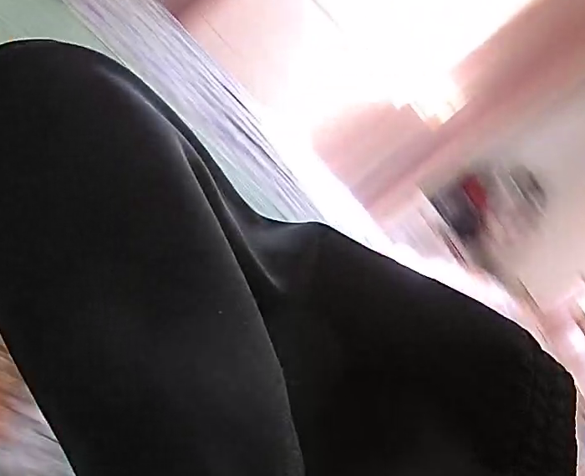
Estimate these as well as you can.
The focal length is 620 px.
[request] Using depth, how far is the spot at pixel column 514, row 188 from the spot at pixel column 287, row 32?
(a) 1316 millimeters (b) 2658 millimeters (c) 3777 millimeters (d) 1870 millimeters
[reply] a
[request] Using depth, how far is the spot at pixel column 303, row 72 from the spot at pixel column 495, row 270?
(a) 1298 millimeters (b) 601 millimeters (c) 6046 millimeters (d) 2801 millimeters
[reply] a
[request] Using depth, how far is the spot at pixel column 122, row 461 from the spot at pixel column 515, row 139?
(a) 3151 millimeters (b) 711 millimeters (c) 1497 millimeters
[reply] a
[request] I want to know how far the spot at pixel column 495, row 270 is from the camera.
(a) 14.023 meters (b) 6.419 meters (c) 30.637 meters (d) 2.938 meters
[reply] d
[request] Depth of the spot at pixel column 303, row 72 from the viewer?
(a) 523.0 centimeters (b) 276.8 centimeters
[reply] b
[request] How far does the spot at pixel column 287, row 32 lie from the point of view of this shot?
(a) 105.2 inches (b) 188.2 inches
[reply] a
